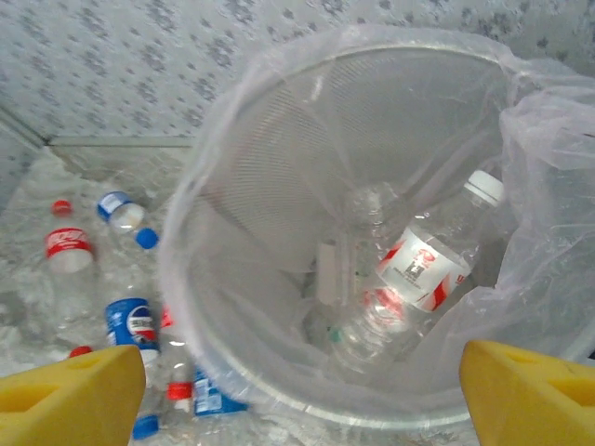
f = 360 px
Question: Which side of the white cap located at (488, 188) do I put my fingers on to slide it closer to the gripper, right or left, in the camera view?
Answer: Right.

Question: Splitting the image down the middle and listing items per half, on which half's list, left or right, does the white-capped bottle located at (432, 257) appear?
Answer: Right.

